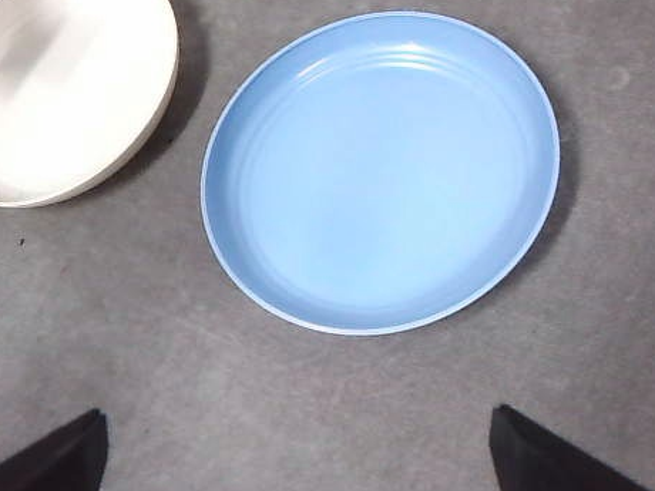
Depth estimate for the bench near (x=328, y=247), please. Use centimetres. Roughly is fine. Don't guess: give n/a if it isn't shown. n/a
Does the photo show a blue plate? Yes
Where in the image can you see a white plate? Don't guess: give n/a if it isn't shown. (x=46, y=76)
